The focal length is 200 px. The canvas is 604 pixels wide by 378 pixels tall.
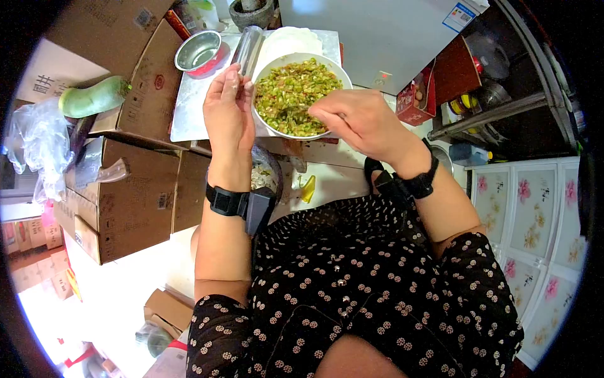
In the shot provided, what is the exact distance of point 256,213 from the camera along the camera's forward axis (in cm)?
25.6

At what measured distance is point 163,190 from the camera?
47.5 centimetres

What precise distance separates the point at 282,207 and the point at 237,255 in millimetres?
506

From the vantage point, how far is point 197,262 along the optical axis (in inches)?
10.45

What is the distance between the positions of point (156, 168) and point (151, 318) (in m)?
0.87

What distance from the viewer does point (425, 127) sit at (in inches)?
32.88

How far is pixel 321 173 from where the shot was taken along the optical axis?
843mm

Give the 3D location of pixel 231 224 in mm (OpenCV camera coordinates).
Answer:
(-103, 52, 270)

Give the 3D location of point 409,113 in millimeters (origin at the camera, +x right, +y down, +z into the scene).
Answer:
(456, -319, 691)

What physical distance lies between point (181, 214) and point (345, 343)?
2.046 feet

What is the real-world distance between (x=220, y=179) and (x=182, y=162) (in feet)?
1.36

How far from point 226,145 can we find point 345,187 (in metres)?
0.70

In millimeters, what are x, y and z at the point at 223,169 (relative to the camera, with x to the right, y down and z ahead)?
(-105, -27, 243)

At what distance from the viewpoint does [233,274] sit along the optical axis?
263 millimetres

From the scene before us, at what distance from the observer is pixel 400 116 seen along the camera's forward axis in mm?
769

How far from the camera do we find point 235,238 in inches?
10.69

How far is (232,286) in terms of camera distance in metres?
0.26
